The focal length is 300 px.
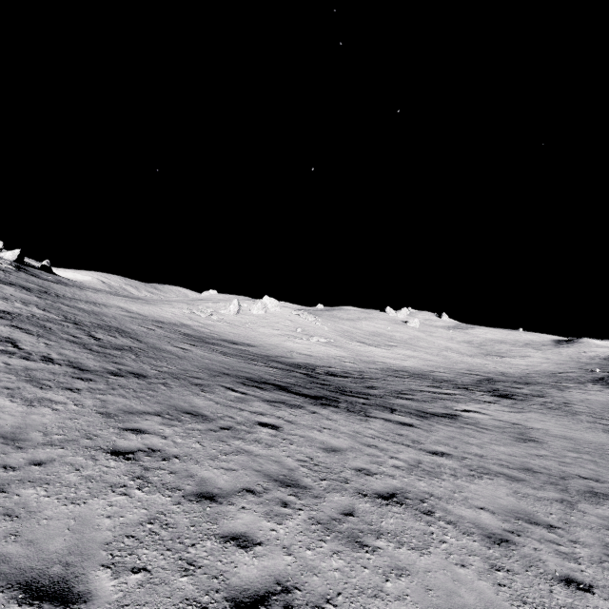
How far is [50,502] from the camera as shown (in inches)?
184

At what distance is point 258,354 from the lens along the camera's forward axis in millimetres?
26953

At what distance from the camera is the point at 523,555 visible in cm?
579

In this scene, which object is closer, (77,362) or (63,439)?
(63,439)

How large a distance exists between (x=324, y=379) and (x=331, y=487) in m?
14.1

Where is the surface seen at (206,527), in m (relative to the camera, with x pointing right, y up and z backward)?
(-1.56, -3.57, -4.88)

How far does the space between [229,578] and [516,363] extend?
66270mm

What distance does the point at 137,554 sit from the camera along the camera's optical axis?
4.14 m

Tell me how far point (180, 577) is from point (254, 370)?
14294 mm

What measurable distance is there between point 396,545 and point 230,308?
4224 centimetres

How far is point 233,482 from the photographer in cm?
620

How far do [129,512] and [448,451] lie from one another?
392 inches

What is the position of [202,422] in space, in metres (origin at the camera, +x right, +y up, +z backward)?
(-2.93, -3.39, -8.71)

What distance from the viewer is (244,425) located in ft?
30.1

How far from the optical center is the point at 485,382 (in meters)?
32.7

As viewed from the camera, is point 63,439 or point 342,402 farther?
point 342,402

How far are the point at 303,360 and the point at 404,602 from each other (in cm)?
2491

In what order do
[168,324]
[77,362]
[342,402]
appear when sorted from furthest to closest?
[168,324]
[342,402]
[77,362]

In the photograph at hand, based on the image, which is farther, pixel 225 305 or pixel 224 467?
pixel 225 305

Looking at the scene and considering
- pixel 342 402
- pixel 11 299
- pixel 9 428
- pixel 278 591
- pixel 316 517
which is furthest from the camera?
pixel 11 299

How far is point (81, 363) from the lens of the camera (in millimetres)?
11531

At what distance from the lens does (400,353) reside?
46.8 meters

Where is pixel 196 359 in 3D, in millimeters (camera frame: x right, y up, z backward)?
(-6124, -3102, -17266)
